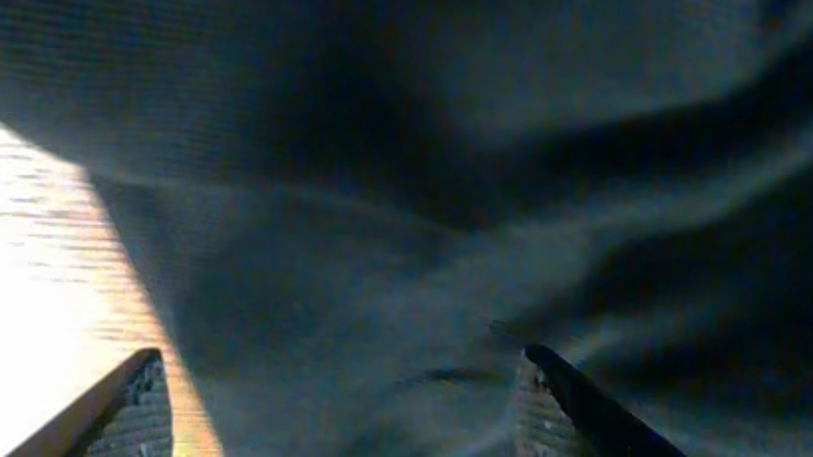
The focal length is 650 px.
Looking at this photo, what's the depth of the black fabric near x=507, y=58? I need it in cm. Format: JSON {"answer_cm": 8.7}
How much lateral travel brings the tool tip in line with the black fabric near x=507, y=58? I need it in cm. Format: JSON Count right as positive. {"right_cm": 2.3}
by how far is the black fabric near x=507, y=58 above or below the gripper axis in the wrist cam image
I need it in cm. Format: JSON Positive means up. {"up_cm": 4.5}
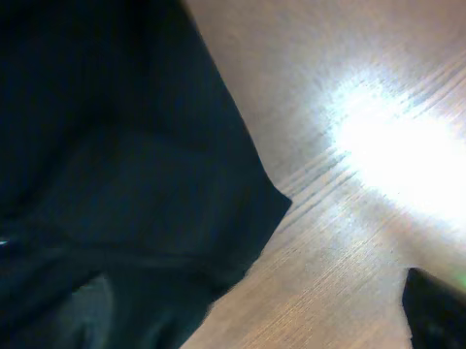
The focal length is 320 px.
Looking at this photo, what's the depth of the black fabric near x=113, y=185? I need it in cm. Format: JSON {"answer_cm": 18.3}
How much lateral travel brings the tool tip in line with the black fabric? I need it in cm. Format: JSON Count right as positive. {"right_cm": -8.4}
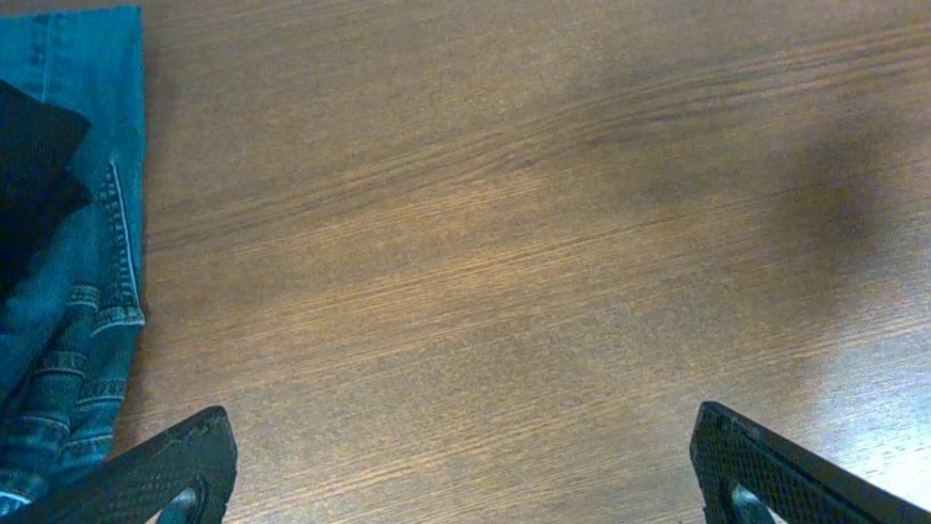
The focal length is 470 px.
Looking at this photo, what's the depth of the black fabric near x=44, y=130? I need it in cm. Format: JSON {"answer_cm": 27.8}
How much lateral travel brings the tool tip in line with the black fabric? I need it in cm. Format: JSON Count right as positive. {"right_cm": -25.1}
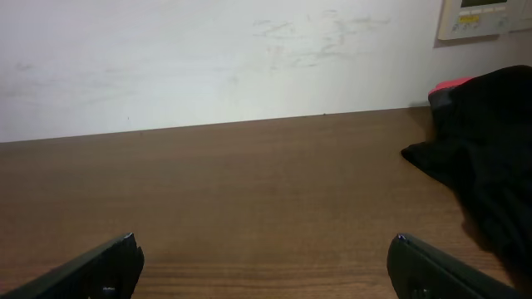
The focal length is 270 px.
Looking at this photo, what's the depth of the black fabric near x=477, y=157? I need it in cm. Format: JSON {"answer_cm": 34.6}
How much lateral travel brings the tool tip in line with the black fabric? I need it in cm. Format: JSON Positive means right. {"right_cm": 27.6}
